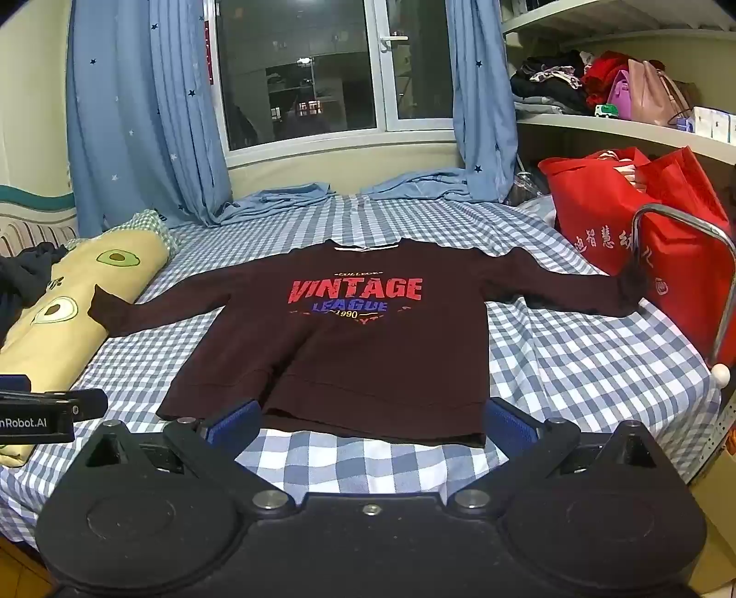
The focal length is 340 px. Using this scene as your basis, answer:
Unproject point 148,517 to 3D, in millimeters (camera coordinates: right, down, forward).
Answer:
(-39, 35, 43)

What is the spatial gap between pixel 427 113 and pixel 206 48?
1.14m

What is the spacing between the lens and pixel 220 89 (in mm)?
1303

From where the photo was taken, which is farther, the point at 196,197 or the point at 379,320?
the point at 196,197

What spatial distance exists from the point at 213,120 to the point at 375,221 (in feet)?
2.97

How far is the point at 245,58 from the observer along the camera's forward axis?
4.169 feet

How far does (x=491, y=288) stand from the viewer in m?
0.64

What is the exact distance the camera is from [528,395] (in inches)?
15.22

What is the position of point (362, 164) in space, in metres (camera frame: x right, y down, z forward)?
(-0.048, -0.721, 1.515)

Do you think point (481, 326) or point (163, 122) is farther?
point (163, 122)

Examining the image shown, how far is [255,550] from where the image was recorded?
0.04 metres

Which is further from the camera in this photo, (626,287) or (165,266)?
(165,266)

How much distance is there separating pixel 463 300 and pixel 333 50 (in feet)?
4.94

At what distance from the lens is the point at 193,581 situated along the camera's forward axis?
1.31 inches

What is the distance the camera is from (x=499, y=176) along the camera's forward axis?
1265 mm

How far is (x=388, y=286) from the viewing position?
0.70 meters

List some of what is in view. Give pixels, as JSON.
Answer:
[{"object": "metal rail", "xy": [729, 300]}]

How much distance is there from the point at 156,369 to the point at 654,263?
956 millimetres
